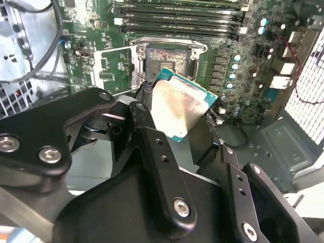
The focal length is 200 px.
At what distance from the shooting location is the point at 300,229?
0.081 metres

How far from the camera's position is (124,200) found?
6.3 centimetres

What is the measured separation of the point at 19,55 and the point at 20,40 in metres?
0.100

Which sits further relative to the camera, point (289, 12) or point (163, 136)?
point (289, 12)

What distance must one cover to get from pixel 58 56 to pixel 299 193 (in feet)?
1.132

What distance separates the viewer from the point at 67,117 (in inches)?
3.04

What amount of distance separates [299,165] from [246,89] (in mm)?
129

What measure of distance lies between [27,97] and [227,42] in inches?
11.75

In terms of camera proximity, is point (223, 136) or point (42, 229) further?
point (223, 136)

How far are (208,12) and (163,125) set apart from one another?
0.167 metres

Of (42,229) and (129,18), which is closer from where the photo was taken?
(42,229)

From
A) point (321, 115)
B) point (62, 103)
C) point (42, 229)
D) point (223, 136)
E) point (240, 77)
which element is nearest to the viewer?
point (42, 229)

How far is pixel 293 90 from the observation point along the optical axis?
0.838ft

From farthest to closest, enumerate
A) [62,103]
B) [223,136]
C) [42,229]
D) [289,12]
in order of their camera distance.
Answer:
[223,136]
[289,12]
[62,103]
[42,229]

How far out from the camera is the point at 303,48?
24.0cm

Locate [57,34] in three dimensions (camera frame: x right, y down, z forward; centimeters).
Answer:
(-12.3, -10.3, 23.8)

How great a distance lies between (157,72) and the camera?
28.2 centimetres

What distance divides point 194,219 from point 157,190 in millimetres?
14

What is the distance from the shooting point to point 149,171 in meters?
0.073

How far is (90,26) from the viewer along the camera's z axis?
0.252m

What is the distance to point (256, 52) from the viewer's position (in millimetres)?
266

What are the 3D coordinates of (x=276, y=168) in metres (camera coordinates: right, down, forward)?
(0.138, 0.057, 0.238)

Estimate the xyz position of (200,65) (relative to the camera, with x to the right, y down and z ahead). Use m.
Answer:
(0.055, -0.076, 0.279)
